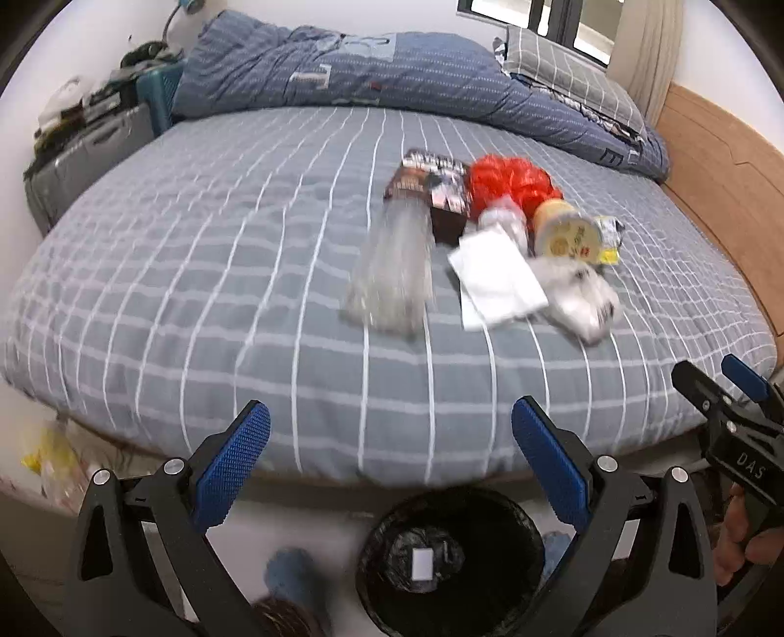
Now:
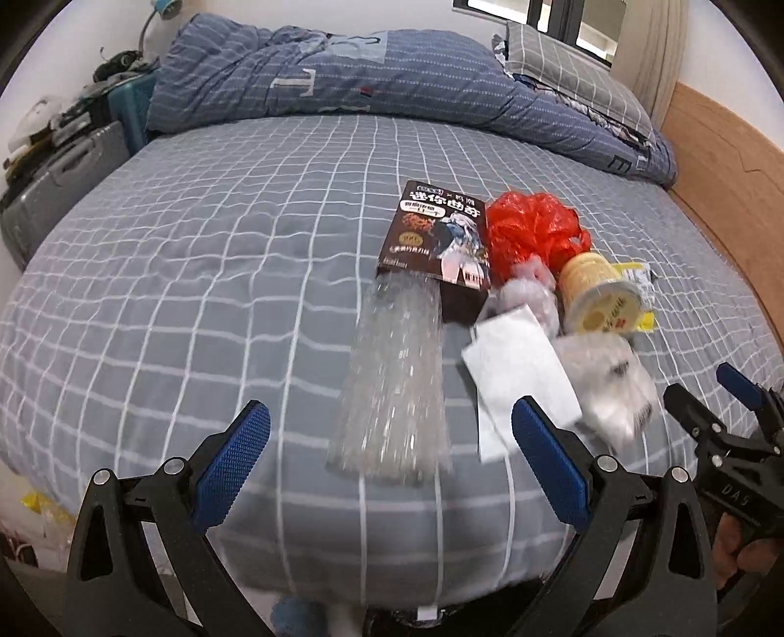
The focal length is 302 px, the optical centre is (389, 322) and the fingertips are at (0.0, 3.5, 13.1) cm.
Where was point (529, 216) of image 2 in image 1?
[505, 172]
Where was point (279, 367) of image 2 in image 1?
[306, 260]
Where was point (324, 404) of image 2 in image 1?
[338, 282]
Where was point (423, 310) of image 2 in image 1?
[416, 220]
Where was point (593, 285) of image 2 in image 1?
[555, 216]
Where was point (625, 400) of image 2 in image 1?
[588, 298]
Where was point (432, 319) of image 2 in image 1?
[423, 226]
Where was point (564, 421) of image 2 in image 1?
[532, 306]
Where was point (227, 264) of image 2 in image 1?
[262, 203]
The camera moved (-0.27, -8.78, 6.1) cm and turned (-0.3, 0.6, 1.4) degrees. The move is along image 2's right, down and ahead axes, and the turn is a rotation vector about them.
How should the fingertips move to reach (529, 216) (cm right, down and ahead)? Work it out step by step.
Same point in image 1: (505, 172)
Lens distortion: too large to triangulate
Depth ≈ 25.6 cm
Right of the camera ≈ 13.5 cm
Down from the camera ≈ -10.2 cm
Offset = (right, down, depth) - fingertips = (13.5, -10.2, 25.6) - (0.0, 3.5, 13.1) = (13.5, -13.7, 12.5) cm
Between the fingers? no
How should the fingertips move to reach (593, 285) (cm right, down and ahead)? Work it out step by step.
Same point in image 1: (555, 216)
Lens distortion: too large to triangulate
Depth ≈ 21.1 cm
Right of the camera ≈ 17.2 cm
Down from the camera ≈ -3.0 cm
Offset = (right, down, depth) - fingertips = (17.2, -3.0, 21.1) - (0.0, 3.5, 13.1) = (17.2, -6.5, 8.0) cm
Between the fingers? no
